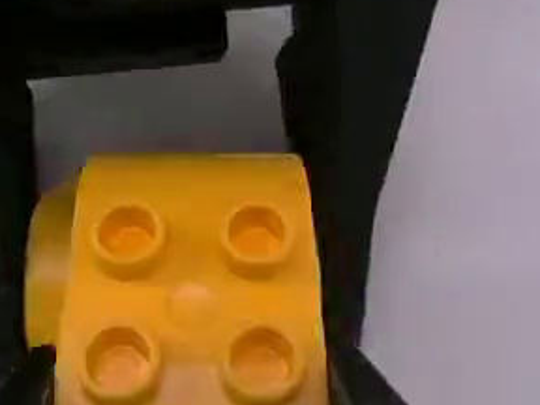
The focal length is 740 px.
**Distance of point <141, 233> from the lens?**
Estimated at 3.8 in.

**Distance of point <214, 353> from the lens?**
Estimated at 3.5 in.

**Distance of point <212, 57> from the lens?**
Estimated at 6.7 in.

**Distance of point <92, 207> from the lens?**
Estimated at 3.9 in.

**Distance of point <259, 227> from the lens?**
Estimated at 3.9 in.

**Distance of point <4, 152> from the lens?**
Estimated at 5.2 in.

